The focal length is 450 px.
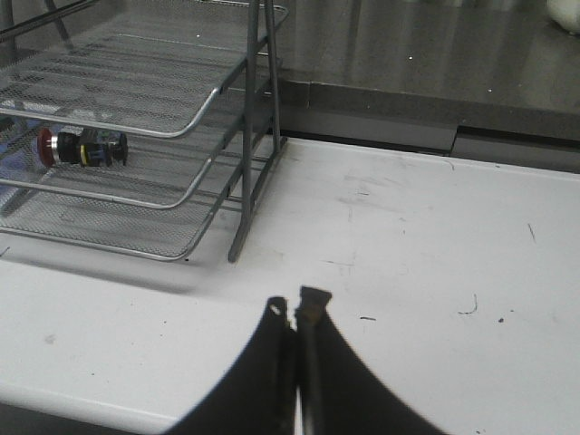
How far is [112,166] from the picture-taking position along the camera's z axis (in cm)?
44.8

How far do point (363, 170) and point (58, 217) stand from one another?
1.321 ft

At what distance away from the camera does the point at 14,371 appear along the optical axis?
36.9cm

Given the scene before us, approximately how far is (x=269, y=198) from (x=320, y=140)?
181 millimetres

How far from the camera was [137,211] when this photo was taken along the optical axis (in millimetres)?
539

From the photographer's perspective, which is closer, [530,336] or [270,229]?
[530,336]

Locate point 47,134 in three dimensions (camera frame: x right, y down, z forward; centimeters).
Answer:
(-23.0, -6.9, 43.2)

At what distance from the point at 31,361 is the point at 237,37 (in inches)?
17.61

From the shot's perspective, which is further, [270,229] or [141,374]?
[270,229]

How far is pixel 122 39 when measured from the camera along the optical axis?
1.896 feet

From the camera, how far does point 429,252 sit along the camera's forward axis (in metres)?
0.513

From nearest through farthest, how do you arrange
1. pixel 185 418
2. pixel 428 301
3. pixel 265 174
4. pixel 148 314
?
pixel 185 418
pixel 148 314
pixel 428 301
pixel 265 174

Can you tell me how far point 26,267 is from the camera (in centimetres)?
46.1

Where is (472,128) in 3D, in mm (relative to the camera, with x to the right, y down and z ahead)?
(270, -115, 655)

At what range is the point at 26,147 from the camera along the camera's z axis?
0.529m

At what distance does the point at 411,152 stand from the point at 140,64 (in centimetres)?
41.3

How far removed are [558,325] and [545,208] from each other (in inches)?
8.15

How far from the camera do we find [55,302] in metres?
0.427

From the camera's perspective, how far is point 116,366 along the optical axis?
377 mm

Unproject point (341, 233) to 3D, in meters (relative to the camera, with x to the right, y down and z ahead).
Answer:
(0.064, 0.031, 0.533)

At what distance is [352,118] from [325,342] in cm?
62.0

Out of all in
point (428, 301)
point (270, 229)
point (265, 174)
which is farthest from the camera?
point (265, 174)

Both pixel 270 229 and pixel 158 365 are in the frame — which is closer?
pixel 158 365
